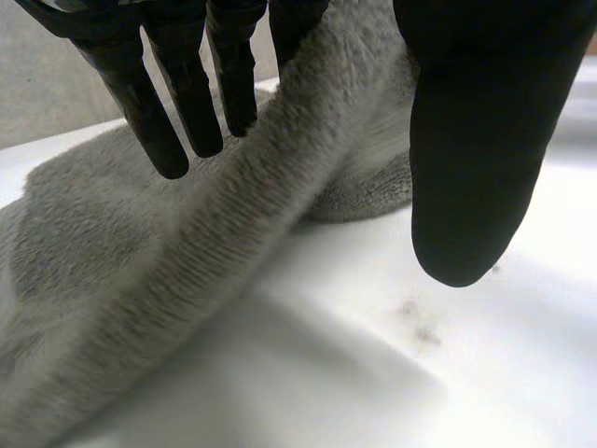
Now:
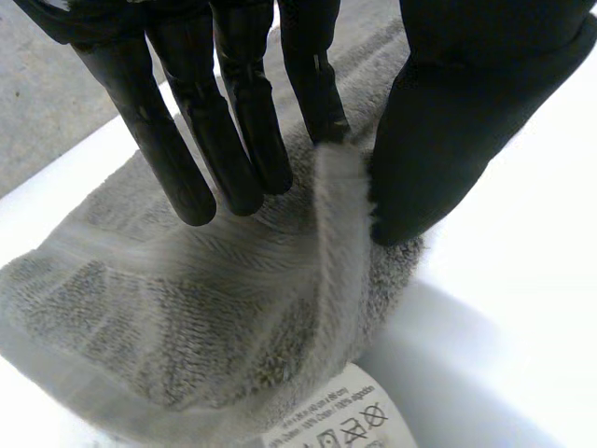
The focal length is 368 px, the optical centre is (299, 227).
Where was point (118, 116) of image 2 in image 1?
[31, 142]
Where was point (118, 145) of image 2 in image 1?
[8, 173]
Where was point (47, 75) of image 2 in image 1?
out of view
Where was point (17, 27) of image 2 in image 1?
out of view
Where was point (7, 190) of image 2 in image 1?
out of view
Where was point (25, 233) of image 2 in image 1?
out of view
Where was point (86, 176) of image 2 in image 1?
out of view
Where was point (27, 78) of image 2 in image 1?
out of view
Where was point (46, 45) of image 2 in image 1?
out of view
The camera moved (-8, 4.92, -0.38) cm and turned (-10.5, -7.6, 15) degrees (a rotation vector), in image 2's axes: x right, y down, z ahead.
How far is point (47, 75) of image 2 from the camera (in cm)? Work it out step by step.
Match in image 1: out of view, so can't triangulate
Estimated depth ≈ 54.9 cm
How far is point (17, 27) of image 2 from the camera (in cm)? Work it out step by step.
Match in image 1: out of view, so can't triangulate
Estimated depth ≈ 51.4 cm
